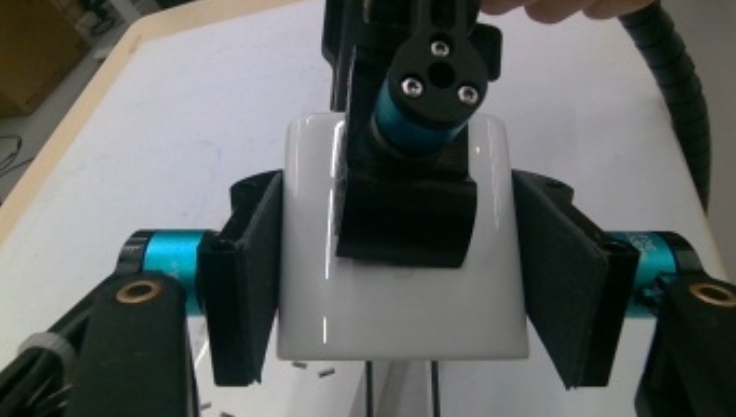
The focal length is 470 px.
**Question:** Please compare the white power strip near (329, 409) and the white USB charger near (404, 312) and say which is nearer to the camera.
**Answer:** The white USB charger.

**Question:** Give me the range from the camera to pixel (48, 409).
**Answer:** 0.062m.

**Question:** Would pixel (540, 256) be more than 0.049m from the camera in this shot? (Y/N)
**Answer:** Y.

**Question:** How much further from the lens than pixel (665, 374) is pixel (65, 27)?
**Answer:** 2.708m.

